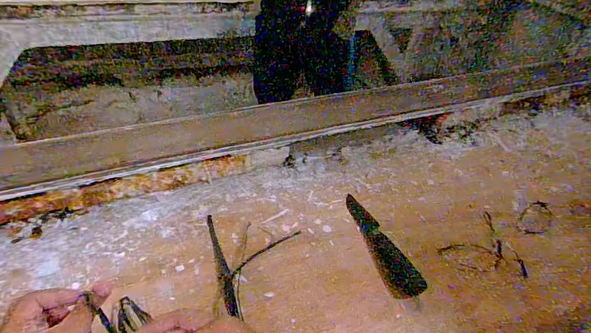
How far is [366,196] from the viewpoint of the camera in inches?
24.70

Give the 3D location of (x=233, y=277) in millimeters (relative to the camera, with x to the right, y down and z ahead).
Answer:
(-82, 148, 474)

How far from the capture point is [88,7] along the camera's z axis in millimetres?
1206

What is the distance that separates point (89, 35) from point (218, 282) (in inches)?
45.78

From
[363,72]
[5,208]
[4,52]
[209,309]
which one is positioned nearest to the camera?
[209,309]

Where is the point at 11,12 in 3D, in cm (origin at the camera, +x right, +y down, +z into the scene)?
(-94.0, -50.9, 118.0)

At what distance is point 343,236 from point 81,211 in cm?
40.2

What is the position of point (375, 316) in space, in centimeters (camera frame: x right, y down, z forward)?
(10.2, 19.0, 45.2)

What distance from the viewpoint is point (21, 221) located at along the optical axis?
51.1 centimetres

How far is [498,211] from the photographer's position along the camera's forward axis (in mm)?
597

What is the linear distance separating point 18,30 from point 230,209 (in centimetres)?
117.7

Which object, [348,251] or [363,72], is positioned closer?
[348,251]

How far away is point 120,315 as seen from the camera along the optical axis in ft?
1.361

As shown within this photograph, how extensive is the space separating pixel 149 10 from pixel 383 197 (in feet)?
3.655

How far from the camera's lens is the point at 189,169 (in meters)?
0.585

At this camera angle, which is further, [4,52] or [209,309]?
[4,52]

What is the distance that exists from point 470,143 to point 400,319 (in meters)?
0.481

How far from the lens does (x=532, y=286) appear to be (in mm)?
479

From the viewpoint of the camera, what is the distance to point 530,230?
57.1 centimetres

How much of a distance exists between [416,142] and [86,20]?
1.162m

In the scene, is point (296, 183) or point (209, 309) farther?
point (296, 183)

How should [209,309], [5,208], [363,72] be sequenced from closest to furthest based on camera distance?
1. [209,309]
2. [5,208]
3. [363,72]

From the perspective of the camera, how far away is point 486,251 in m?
0.539
